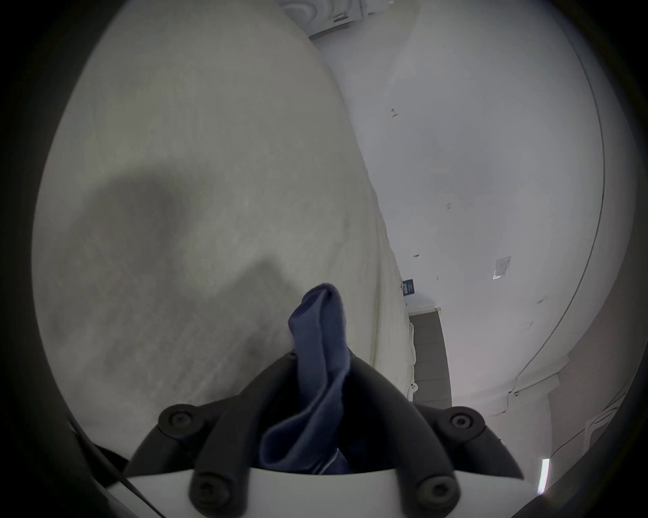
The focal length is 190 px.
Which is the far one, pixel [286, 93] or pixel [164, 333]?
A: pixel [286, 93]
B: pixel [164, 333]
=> A: pixel [286, 93]
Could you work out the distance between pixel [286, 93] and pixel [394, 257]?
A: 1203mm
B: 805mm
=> A: 1203mm
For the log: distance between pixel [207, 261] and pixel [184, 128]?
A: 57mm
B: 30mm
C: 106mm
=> C: 106mm
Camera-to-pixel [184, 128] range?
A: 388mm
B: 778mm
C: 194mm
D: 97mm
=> D: 97mm
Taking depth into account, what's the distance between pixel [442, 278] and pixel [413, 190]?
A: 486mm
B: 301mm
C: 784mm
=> C: 784mm
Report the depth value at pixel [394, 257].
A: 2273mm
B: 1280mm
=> B: 1280mm
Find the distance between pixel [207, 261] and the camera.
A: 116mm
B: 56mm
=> A: 116mm
